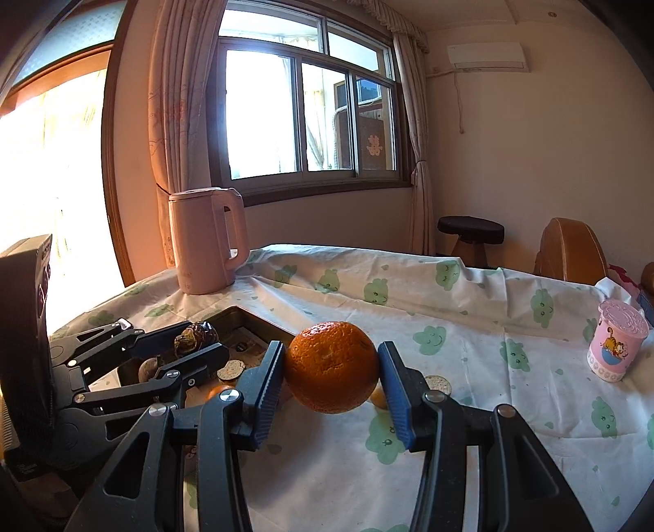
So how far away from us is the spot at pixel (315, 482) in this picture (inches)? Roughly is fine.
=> 6 in.
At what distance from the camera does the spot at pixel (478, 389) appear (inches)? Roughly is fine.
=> Maybe 9 in.
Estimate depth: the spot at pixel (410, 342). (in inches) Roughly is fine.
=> I'd estimate 12 in.
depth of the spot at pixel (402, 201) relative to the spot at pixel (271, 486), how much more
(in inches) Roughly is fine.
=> Just about 79 in.
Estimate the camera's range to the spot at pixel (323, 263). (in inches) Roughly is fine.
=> It's roughly 19 in from the lens.
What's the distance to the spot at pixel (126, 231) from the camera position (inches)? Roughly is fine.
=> It's about 33 in away.
